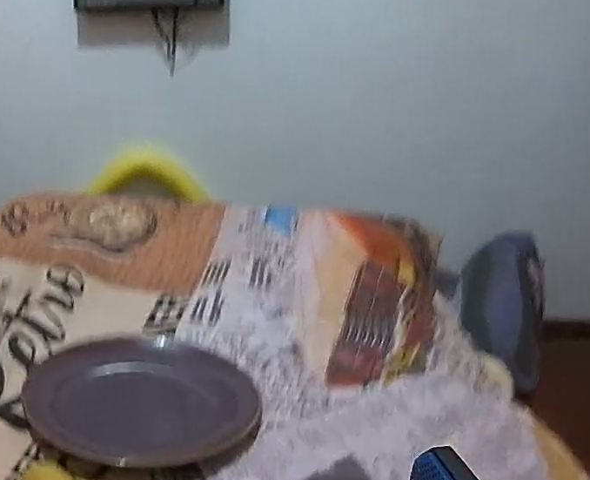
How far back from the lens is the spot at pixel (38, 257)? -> About 24.2 inches
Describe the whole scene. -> A dark, round plate sits on a surface covered with a colourful printed cloth that has lettering and pictures on it. Behind it are a plain pale wall, a yellow curved object and a dark grey-blue object on the right. The picture is rather blurry, with a small blue and black item at the bottom edge.
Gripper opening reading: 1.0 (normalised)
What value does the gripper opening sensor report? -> The gripper opening sensor reports 1.0 (normalised).
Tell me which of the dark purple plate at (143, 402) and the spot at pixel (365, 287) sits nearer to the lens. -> The dark purple plate at (143, 402)
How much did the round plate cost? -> Can't tell from the photo.
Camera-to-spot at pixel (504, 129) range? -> About 59.5 inches
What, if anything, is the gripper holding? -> The gripper doesn't appear to be holding anything in view.
